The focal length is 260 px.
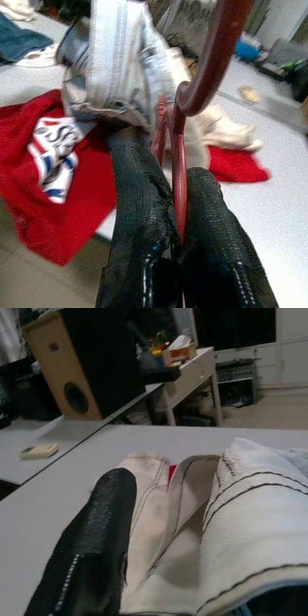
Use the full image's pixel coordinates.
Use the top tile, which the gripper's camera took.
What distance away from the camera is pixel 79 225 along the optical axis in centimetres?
30.5

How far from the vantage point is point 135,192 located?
0.220ft

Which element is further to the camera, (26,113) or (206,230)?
(26,113)

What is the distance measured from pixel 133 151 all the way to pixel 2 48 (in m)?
0.63

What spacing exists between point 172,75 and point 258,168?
0.35 m

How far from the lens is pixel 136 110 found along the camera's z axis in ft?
1.06

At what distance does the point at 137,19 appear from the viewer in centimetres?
28.4

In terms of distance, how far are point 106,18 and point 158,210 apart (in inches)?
10.60

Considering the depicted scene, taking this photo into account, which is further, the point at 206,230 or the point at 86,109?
the point at 86,109

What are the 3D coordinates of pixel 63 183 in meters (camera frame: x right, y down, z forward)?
(-0.111, 0.037, 0.316)

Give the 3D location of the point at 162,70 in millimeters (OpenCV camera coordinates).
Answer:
(10, -96, 298)

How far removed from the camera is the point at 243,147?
56.5 centimetres

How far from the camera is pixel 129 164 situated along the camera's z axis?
7.7 centimetres

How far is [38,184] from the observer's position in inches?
11.79

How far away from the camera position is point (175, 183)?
0.08 m

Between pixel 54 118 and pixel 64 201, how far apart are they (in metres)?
0.12

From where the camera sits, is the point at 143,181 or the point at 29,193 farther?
the point at 29,193
